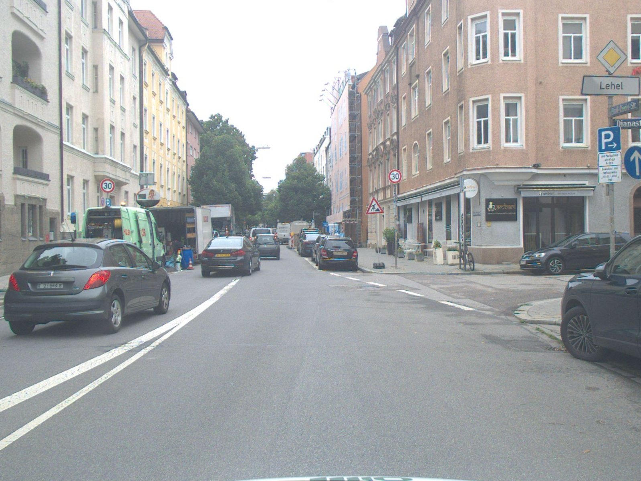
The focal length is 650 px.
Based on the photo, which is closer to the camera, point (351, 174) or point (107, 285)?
point (107, 285)

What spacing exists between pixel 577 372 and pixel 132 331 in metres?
6.85

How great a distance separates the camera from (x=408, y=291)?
17515mm

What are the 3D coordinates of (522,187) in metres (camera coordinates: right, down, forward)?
(8.57, -2.13, 27.33)

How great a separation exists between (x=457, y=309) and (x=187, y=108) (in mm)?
69197

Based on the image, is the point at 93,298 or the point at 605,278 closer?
the point at 605,278

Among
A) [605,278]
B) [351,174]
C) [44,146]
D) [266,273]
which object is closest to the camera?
[605,278]

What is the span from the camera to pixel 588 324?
8.37 meters

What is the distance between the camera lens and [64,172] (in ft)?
108

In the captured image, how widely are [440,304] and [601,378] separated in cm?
721

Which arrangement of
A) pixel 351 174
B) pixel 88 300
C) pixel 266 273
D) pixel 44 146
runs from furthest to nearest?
pixel 351 174, pixel 44 146, pixel 266 273, pixel 88 300

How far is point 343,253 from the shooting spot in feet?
93.1

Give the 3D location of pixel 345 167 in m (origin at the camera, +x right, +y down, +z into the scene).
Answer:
(2.55, -7.24, 67.12)

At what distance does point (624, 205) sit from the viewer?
2780cm

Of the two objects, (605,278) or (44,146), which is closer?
(605,278)

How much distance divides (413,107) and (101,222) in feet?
77.3

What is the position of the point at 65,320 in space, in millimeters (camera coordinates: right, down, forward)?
(-3821, 1146, 9744)

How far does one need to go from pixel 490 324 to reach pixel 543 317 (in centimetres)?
127

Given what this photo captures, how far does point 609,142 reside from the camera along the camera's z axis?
27721mm

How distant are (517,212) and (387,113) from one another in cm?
2443

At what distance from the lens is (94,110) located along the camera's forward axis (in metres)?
38.5

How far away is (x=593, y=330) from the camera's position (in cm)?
815

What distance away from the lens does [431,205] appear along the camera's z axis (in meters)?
37.0
